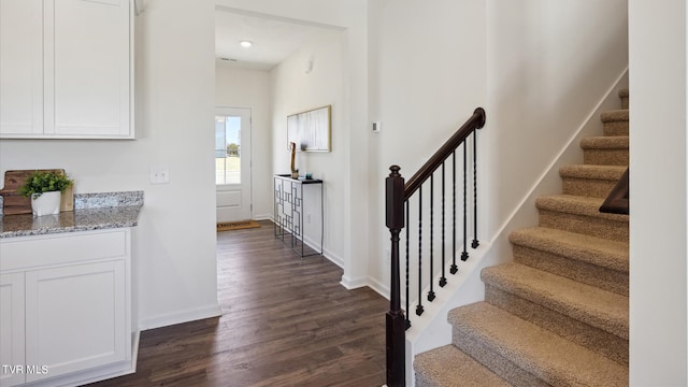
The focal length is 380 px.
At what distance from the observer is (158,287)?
2855mm

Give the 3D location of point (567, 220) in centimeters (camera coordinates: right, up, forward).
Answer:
(135, -17, 232)

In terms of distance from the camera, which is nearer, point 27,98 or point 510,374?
point 510,374

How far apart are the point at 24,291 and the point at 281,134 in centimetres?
486

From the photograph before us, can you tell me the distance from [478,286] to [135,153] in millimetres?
2462

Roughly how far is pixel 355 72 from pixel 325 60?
1318mm

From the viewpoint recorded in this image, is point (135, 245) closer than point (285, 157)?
Yes

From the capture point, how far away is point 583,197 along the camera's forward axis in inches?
96.1

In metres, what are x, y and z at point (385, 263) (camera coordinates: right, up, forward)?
(0.38, -0.65, 3.52)

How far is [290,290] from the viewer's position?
11.8 feet

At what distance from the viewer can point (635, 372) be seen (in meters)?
1.10

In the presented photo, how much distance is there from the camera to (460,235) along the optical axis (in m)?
2.61

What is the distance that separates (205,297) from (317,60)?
324 cm

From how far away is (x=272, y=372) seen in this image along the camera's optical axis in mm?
2248

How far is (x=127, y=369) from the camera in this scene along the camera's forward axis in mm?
2252

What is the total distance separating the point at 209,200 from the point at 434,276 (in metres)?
1.81

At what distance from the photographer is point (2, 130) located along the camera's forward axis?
215cm

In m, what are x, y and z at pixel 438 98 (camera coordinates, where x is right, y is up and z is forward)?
(0.68, 0.68, 2.76)

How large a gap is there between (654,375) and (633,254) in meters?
0.33

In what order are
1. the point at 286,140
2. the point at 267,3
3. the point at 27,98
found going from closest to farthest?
1. the point at 27,98
2. the point at 267,3
3. the point at 286,140

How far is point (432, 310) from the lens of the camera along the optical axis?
82.7 inches

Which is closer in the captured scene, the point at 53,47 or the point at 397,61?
the point at 53,47

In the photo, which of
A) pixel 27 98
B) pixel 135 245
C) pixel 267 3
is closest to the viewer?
pixel 27 98
